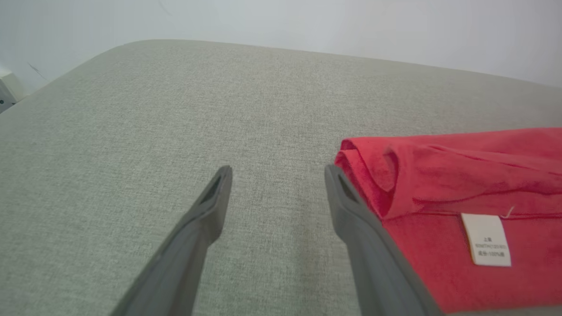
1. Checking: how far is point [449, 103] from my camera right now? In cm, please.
27.1 centimeters
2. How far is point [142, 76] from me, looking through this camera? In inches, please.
10.9 inches
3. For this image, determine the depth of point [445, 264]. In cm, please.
13.7 centimeters
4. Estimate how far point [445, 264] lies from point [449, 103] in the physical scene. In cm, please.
21.0 centimeters
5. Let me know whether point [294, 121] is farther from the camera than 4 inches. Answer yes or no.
yes
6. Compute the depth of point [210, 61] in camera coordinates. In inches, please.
12.6 inches
